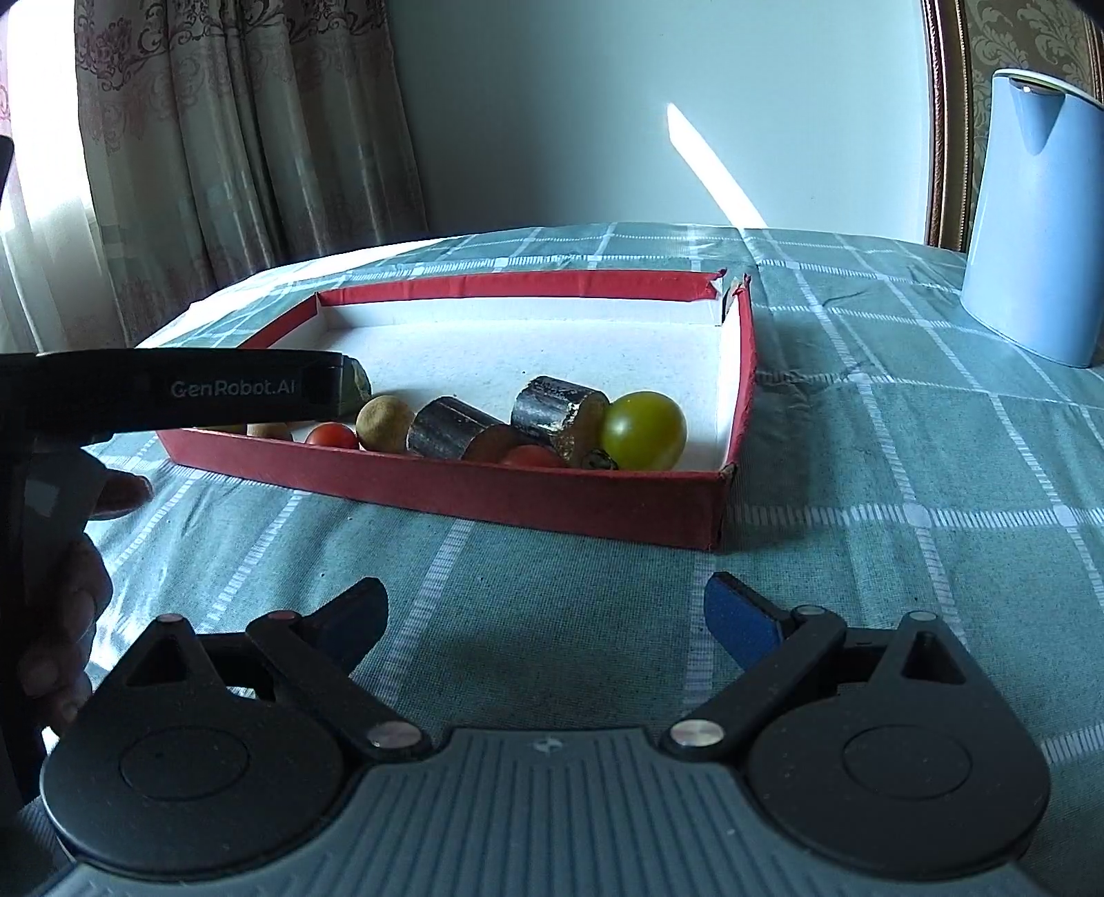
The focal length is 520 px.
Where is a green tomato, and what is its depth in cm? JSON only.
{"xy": [646, 425], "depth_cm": 18.6}
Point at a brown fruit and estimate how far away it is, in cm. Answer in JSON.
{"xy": [385, 421], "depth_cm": 22.2}
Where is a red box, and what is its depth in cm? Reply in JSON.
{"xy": [473, 337], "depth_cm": 32.9}
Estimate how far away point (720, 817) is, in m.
0.042
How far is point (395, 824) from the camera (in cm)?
4.1
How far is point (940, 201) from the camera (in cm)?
61.0
